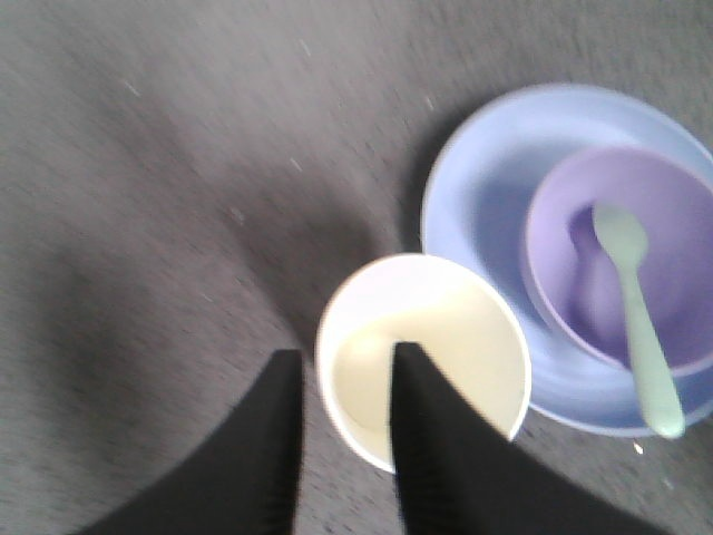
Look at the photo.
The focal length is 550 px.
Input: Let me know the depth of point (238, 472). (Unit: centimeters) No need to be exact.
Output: 7 centimeters
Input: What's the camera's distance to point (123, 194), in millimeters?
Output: 340 millimeters
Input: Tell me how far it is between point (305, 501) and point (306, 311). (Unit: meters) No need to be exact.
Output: 0.10 meters
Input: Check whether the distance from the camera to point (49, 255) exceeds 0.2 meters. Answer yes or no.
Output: yes
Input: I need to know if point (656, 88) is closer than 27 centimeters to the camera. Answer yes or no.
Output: no
